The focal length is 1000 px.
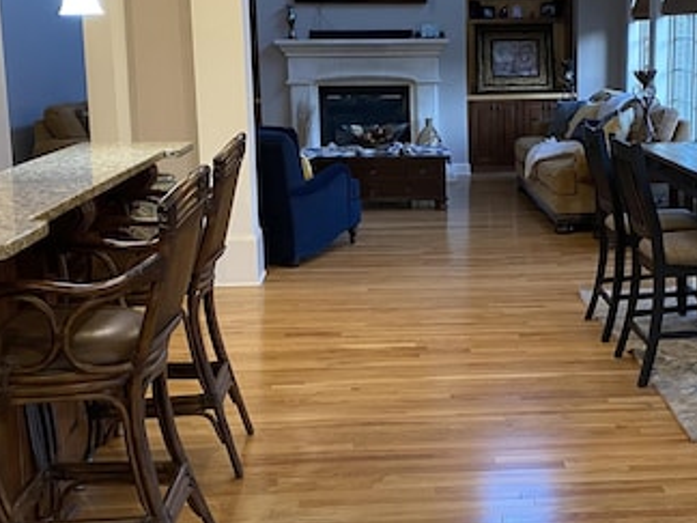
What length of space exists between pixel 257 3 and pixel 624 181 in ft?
22.1

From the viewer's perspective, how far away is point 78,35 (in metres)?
10.3

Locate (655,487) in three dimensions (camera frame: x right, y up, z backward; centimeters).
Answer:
(96, -71, -308)

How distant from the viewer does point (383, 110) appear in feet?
33.1

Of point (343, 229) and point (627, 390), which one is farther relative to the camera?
point (343, 229)

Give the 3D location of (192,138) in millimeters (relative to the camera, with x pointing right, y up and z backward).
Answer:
(-884, 707, -5875)

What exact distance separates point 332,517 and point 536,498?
0.62m

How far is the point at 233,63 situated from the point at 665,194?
314cm

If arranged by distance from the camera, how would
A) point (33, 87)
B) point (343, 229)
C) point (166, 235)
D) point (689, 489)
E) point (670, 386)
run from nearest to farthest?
point (166, 235) < point (689, 489) < point (670, 386) < point (343, 229) < point (33, 87)

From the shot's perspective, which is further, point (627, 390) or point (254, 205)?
point (254, 205)

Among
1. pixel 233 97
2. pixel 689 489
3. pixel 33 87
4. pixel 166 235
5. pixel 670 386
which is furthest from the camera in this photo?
pixel 33 87

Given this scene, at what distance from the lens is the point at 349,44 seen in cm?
984

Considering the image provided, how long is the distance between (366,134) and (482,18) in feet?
6.89

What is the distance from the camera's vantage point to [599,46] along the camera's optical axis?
32.6ft

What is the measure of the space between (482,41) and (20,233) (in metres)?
8.62

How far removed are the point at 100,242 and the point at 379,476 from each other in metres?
1.14

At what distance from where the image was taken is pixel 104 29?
5601mm

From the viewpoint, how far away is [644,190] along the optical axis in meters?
3.79

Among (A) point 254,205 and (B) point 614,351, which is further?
(A) point 254,205

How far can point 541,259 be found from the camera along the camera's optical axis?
6353mm

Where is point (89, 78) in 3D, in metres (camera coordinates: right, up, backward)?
(-1.43, 1.02, -5.74)

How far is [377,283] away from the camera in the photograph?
19.4ft

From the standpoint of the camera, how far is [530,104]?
1016cm
